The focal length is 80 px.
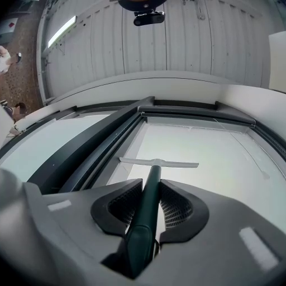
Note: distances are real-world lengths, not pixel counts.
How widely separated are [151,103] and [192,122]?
1.929 feet

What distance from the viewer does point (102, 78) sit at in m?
1.283

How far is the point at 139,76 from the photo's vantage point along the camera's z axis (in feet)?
3.266

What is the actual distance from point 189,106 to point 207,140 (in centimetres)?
81.7

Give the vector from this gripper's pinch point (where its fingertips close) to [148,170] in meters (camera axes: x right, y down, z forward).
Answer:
(0.010, 0.029, 0.134)

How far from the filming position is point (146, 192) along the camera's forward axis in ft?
0.324

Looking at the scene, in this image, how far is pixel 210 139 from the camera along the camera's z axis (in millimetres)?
333

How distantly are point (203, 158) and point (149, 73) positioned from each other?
47.85 inches

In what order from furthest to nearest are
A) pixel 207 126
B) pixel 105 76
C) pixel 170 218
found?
pixel 105 76, pixel 207 126, pixel 170 218

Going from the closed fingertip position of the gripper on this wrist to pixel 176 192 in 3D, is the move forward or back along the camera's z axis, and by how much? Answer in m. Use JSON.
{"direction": "back", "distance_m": 0.039}

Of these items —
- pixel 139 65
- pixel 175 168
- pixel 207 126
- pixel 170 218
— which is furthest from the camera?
pixel 139 65

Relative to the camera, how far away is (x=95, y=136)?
8.58 inches

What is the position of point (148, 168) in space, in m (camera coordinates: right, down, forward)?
(0.017, 0.076, 0.247)

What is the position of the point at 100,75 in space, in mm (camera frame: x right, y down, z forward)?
(-834, -1240, 1264)

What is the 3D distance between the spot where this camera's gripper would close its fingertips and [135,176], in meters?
0.129

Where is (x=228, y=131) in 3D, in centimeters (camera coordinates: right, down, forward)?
(53.0, -7.0, 37.4)

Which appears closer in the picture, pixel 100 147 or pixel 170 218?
pixel 170 218

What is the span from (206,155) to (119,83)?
52.88 inches

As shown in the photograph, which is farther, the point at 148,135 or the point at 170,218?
the point at 148,135

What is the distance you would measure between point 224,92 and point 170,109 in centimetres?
92.6

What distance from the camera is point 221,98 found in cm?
69.9

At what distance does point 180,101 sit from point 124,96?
79.4 centimetres

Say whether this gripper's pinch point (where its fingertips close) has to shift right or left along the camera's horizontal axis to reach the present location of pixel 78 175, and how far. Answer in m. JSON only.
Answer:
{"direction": "left", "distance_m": 0.135}

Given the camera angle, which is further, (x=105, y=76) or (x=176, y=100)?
(x=105, y=76)

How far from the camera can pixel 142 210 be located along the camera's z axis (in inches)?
2.85

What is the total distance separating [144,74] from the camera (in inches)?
37.89

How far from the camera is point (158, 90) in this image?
985mm
